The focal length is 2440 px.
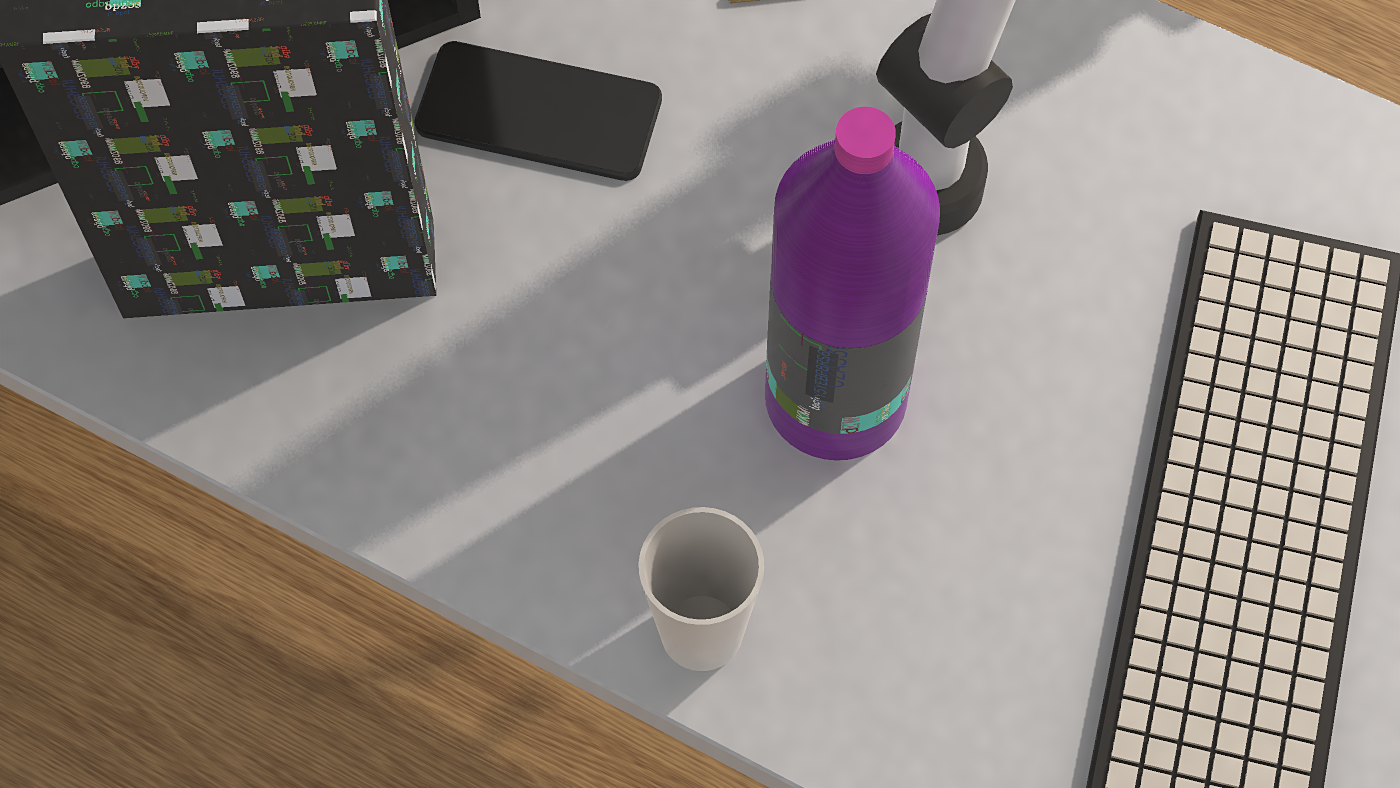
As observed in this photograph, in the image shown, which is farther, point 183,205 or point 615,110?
point 615,110

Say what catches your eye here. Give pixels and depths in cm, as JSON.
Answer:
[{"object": "cup", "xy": [701, 584], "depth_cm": 143.2}, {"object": "keyboard", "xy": [1250, 514], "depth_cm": 145.2}]

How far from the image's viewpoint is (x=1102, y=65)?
160.6cm

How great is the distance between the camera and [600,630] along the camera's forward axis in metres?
1.440

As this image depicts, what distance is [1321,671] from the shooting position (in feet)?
4.628

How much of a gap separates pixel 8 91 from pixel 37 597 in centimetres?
66.7

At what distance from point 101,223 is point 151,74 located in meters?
0.163

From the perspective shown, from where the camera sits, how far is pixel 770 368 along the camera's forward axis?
144.1 cm

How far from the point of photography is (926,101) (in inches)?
56.21

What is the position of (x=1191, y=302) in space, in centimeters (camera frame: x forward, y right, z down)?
(151.5, 30.5, -5.7)

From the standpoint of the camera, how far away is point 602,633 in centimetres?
143.9

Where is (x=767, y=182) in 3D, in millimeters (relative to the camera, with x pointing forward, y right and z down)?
(1569, 43, -136)

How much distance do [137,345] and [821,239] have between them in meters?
0.488

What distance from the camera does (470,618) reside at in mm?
1446

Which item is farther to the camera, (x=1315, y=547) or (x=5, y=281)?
(x=5, y=281)

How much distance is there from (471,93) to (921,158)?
0.304 meters

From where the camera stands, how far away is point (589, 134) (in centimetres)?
157.5

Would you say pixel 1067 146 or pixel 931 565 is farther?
pixel 1067 146
